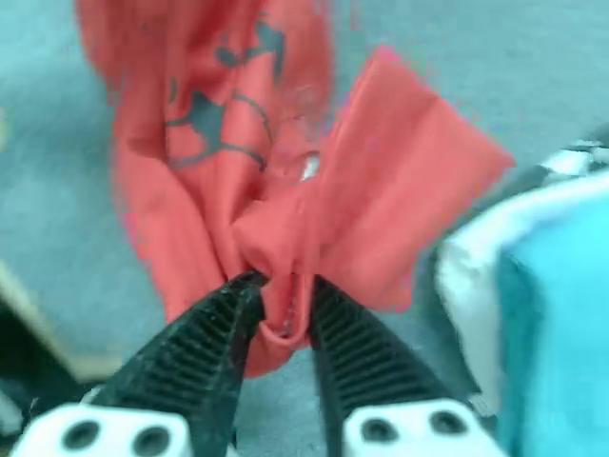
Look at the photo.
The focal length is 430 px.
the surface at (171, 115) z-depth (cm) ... 23
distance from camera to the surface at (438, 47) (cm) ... 28
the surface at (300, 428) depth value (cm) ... 28
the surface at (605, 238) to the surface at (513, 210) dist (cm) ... 5
